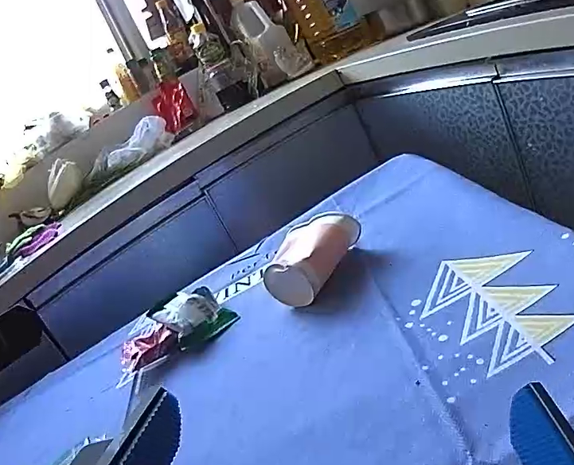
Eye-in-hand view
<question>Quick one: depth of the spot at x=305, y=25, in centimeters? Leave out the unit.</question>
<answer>119.9</answer>
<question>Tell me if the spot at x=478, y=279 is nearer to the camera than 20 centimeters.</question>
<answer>no</answer>
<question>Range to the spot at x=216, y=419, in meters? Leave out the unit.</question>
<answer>0.363</answer>
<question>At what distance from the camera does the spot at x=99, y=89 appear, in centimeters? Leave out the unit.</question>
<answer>136.3</answer>
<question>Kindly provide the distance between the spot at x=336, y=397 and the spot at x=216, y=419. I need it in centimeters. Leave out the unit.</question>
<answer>10.6</answer>
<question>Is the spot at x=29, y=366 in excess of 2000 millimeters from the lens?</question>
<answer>no</answer>
